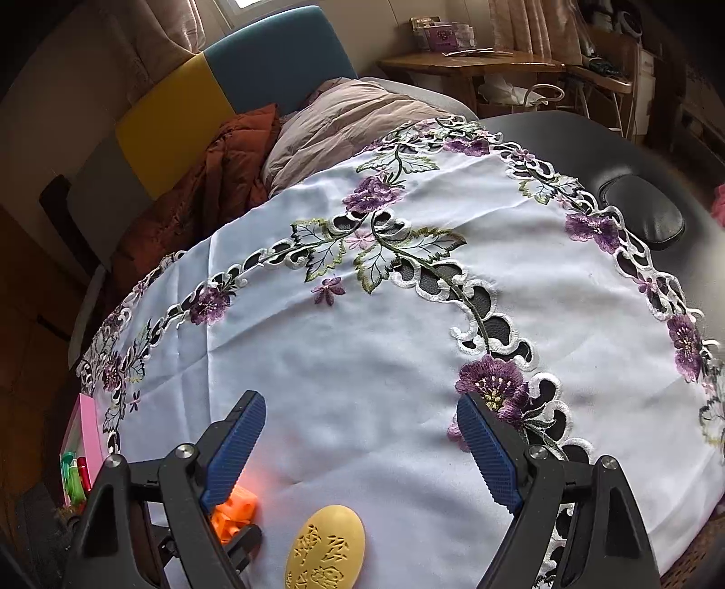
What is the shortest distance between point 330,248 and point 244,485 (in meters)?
0.216

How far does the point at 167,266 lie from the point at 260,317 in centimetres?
27.9

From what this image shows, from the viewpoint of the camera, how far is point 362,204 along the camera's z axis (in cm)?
27.4

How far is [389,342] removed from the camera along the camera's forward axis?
192mm

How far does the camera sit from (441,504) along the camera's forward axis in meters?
0.126

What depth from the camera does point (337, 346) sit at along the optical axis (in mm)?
203

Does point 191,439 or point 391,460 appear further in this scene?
point 191,439

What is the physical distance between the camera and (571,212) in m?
0.194

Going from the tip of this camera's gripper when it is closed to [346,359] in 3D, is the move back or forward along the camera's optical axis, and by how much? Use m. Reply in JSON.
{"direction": "forward", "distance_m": 0.066}

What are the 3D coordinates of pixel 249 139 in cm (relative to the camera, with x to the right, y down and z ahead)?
(-24.1, -38.5, 47.9)

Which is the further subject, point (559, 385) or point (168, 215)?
point (168, 215)

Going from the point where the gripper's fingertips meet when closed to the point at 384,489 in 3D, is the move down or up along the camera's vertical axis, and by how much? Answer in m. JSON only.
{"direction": "down", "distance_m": 0.065}

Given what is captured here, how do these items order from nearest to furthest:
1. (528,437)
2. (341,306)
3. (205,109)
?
(528,437) → (341,306) → (205,109)

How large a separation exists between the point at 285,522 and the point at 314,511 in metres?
0.025

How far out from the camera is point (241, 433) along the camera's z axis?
0.292 ft

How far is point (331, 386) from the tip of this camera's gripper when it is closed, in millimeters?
64

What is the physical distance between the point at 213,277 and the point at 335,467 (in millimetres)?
252

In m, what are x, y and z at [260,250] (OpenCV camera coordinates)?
(-0.112, -0.075, 0.292)

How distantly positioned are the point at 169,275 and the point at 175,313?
0.099m

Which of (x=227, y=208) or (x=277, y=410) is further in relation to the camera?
(x=227, y=208)

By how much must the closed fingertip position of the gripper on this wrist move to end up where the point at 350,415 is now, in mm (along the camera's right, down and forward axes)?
(-8, 27, 44)

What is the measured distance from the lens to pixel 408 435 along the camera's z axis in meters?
0.155

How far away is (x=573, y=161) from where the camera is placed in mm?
225

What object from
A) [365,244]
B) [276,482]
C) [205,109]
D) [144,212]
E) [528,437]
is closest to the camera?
[528,437]

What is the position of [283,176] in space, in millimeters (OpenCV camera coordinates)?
(-139, -255, 444)

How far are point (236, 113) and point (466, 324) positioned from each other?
2.755ft

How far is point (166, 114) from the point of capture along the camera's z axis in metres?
0.505
